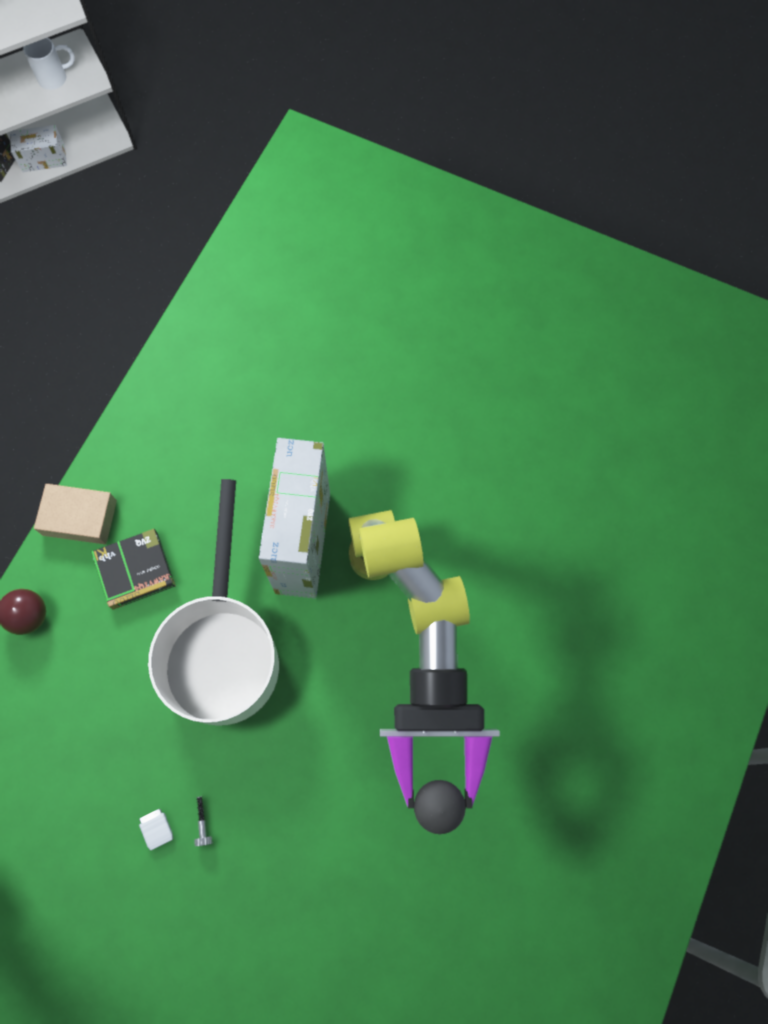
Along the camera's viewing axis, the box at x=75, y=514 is 4 feet out.
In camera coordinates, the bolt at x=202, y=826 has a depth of 4 feet.
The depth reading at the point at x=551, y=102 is 8 feet.
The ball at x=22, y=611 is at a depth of 4 feet.
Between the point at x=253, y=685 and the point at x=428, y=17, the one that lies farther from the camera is the point at x=428, y=17.
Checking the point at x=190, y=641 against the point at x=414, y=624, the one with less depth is the point at x=414, y=624.
